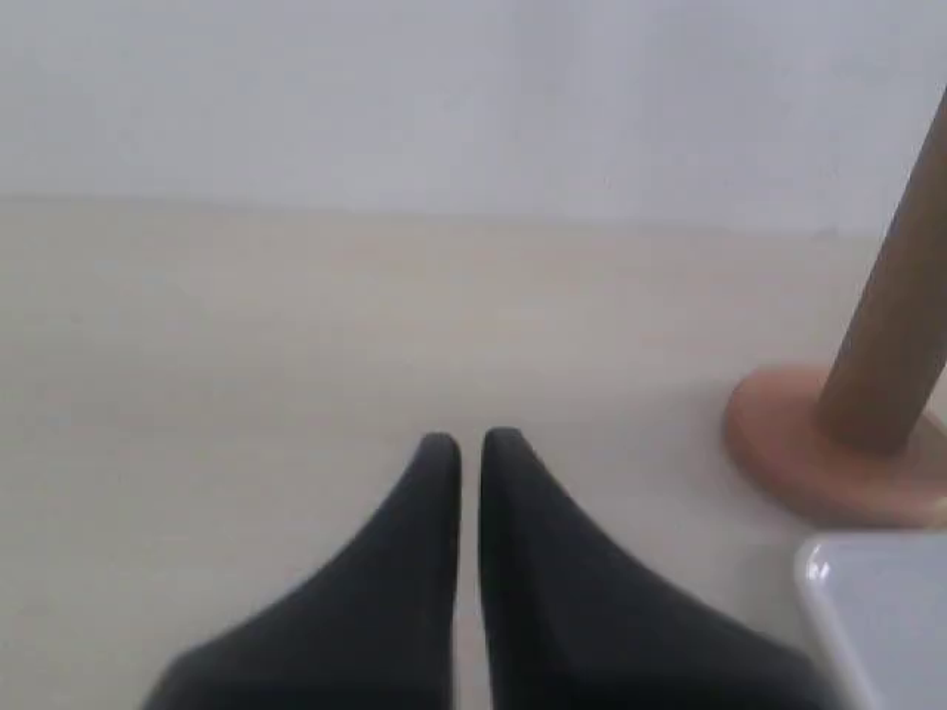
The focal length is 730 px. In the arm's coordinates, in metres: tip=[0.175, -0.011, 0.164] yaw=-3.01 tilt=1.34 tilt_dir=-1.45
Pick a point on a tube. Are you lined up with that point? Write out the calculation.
Tube: pixel (900, 333)
Going straight down, the gripper lands: below the image
Offset right in the image ≈ 0.224 m
Offset up in the image ≈ 0.228 m
Image right, in the arm's axes = (cos(yaw), sin(yaw)) = (cos(-3.01), sin(-3.01)) = (-0.991, -0.131)
Image up, in the arm's axes = (-sin(yaw), cos(yaw)) = (0.131, -0.991)
Move = offset right × image right + offset up × image up = 0.224 × (-0.991, -0.131) + 0.228 × (0.131, -0.991) = (-0.192, -0.255) m
Target = tip + move = (0.175, -0.011) + (-0.192, -0.255) = (-0.017, -0.266) m
Length of the move = √((-0.192)² + (-0.255)²) = 0.319 m
Lined up (within 0.02 m)? 0.319 ≥ 0.02, so no
